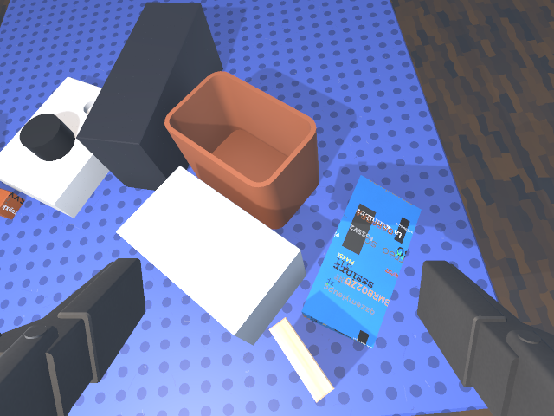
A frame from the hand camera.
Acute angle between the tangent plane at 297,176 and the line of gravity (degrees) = 0
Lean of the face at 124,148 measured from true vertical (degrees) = 0
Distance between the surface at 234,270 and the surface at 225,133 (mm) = 180
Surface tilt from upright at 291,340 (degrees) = 90
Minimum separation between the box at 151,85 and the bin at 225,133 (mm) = 10
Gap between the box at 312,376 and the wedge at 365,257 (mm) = 14
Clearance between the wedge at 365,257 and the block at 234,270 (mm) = 12
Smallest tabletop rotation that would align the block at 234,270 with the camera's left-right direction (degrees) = 38
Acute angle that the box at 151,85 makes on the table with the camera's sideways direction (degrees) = 78
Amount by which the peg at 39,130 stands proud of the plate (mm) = 24
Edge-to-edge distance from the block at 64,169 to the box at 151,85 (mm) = 9
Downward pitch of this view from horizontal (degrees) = 63
